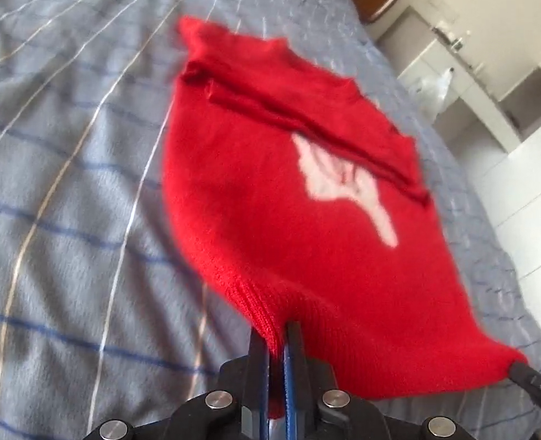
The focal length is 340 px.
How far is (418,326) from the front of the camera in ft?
0.813

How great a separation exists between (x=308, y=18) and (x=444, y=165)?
52.5 centimetres

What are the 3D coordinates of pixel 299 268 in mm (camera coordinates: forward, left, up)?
(218, -19, -31)

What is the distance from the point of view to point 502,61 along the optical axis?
196.9 cm

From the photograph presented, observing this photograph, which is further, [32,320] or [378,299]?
[378,299]

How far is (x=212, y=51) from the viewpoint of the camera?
31.3 centimetres

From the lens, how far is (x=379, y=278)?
0.259 m

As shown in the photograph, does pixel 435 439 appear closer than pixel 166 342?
Yes

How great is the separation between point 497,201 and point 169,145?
8.407 feet

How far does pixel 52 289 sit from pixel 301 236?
0.163 meters

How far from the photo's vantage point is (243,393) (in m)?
0.084

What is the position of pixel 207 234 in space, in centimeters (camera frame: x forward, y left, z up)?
(17.1, 3.2, -0.7)

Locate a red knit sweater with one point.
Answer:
[288, 208]

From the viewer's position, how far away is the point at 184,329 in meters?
0.160

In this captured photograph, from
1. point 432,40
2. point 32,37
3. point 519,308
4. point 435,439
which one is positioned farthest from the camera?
point 432,40

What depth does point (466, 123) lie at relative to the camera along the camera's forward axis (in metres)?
2.460

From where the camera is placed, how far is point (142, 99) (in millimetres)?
241

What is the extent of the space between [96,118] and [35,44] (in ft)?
0.367
